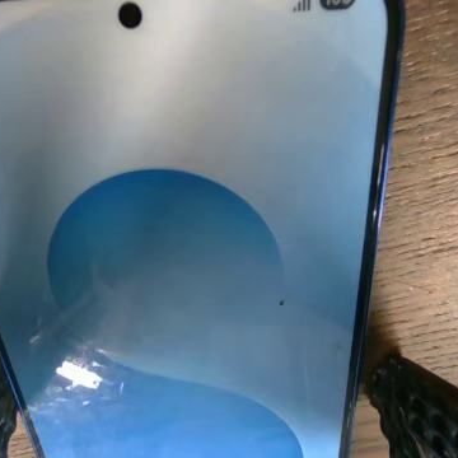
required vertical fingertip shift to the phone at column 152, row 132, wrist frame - Up: 5.7 cm.
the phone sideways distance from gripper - Left: 0.7 cm.
